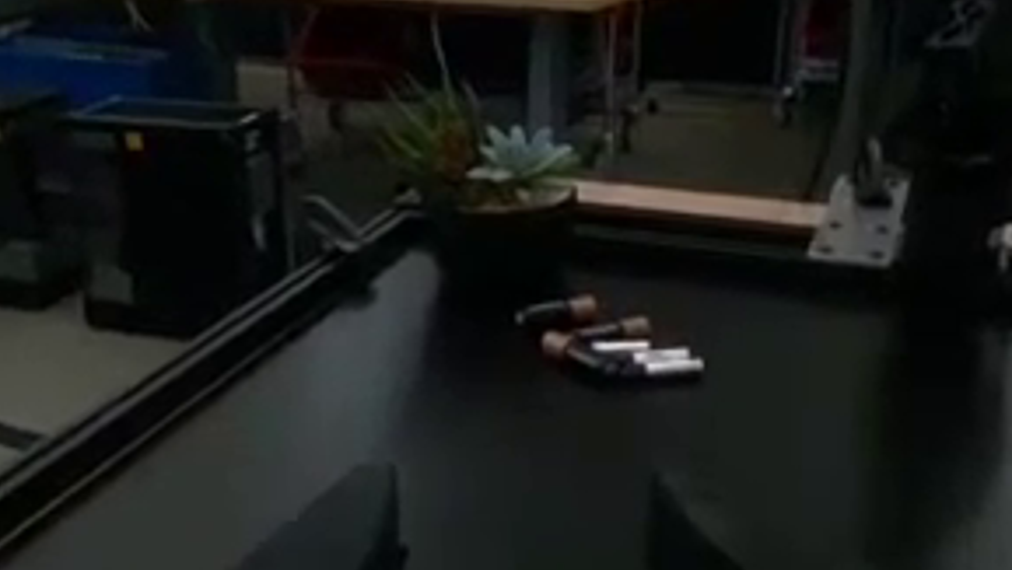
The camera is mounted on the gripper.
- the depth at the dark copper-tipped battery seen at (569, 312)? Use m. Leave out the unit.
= 0.674
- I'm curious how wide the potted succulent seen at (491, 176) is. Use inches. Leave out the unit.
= 4.3
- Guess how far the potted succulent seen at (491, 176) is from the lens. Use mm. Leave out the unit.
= 682
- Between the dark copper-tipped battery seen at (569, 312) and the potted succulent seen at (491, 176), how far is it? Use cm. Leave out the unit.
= 9.4
